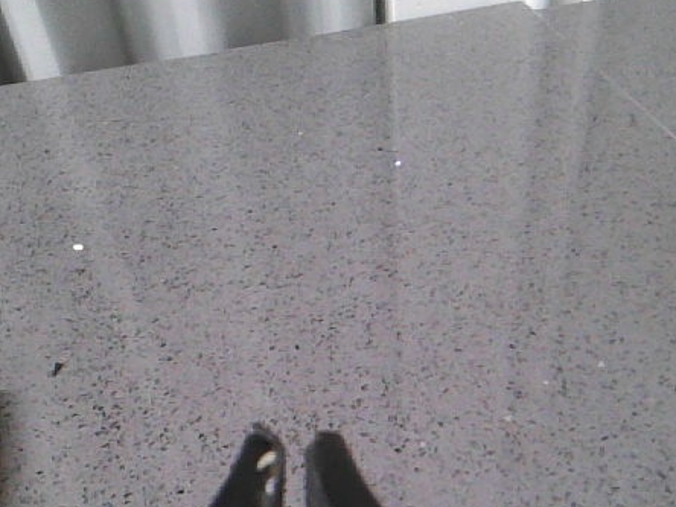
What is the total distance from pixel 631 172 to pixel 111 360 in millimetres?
300

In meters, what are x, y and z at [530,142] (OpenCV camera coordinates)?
(0.118, -0.068, 0.470)

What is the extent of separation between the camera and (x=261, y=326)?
1.145 feet

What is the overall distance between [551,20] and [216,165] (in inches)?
12.38

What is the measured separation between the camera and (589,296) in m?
0.353

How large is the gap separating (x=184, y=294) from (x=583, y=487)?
204 mm

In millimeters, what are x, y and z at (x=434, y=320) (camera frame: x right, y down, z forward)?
(44, 31, 345)

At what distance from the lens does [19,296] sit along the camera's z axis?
381 millimetres

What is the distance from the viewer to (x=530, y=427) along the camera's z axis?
293 millimetres

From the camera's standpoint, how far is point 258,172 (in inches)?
18.30

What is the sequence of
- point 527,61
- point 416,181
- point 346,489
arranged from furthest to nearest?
point 527,61 > point 416,181 > point 346,489

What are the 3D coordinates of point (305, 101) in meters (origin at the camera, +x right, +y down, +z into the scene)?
(-0.024, -0.109, 0.541)

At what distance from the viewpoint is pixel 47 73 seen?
24.49 inches

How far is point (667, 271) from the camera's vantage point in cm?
36.3

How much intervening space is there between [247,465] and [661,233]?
0.339 meters

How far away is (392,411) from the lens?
0.303 m

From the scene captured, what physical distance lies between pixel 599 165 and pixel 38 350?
0.323 metres

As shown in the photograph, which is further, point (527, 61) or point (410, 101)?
point (527, 61)

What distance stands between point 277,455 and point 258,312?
0.255 metres

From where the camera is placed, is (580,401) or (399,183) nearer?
(580,401)

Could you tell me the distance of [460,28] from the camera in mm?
622

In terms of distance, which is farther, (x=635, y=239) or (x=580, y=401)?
(x=635, y=239)

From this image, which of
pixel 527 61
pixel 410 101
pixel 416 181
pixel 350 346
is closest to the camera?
pixel 350 346
